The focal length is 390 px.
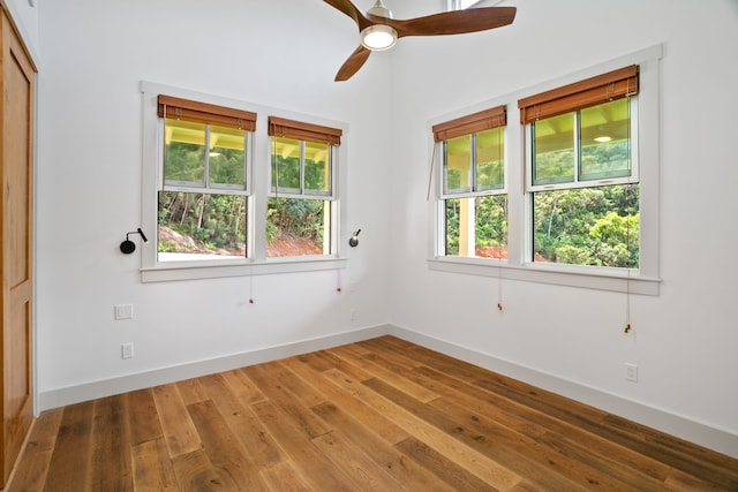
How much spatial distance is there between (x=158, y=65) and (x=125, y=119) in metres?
0.53

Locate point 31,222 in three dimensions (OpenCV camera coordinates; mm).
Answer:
(-2211, -151, 2533)

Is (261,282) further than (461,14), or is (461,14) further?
(261,282)

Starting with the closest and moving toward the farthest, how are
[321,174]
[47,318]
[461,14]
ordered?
1. [461,14]
2. [47,318]
3. [321,174]

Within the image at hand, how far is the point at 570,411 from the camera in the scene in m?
2.72

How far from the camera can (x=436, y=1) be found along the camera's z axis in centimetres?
405

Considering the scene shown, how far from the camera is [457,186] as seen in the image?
3916 millimetres

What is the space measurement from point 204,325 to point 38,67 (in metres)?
2.21

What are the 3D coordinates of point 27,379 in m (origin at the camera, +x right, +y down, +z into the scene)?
(-2.16, 0.85, 2.45)

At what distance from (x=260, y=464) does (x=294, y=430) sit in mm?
385

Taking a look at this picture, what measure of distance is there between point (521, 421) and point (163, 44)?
155 inches

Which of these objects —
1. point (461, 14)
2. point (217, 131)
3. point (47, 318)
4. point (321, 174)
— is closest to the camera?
point (461, 14)

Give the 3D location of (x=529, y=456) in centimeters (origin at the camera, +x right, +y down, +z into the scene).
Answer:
(91, 119, 219)

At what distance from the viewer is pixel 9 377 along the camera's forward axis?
2047 mm

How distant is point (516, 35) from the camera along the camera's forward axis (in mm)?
3271

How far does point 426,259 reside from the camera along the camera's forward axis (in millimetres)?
4184

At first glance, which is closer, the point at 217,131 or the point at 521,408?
the point at 521,408

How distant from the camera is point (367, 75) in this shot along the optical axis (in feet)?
14.4

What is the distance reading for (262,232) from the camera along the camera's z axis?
370 centimetres

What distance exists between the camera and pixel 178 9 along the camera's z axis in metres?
3.21

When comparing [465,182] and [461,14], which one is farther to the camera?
[465,182]

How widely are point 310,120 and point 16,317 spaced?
111 inches

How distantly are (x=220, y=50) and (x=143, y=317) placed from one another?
2.38m
